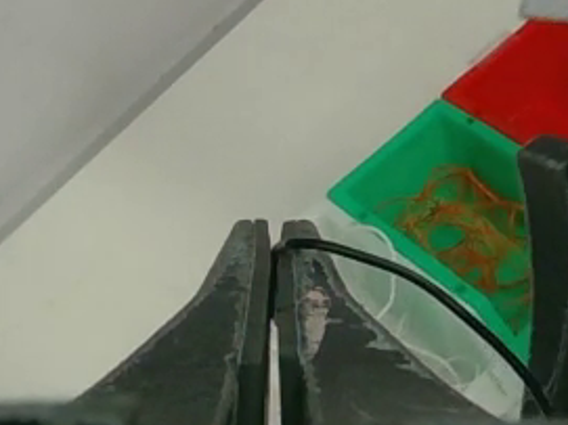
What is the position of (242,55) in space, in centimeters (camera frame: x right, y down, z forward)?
(-4.1, -15.4, 87.2)

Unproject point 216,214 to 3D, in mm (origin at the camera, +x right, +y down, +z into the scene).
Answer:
(-56, 0, 759)

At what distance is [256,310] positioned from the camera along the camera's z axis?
102 mm

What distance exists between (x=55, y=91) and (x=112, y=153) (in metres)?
0.077

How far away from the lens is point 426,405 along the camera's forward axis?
2.97 inches

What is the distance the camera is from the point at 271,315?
4.02 inches

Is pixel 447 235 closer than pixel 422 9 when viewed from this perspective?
Yes

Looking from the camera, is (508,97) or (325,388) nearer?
(325,388)

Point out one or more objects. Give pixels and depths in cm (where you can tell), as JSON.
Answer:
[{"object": "red bin", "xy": [558, 86], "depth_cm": 72.7}, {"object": "orange cable", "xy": [464, 222]}, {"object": "thin black cable", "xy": [409, 275]}, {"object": "green bin", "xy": [390, 181], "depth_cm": 67.0}]

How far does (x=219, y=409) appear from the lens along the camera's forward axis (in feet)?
0.246

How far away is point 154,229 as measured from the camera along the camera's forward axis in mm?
766

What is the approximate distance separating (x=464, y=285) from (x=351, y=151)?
222 millimetres

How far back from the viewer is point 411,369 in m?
0.086

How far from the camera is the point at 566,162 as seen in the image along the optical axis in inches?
8.62

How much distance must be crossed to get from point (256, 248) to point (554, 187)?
0.120 meters

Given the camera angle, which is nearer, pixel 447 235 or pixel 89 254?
pixel 447 235

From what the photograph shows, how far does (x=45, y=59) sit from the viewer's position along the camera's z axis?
0.777 m

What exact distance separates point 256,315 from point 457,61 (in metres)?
0.737
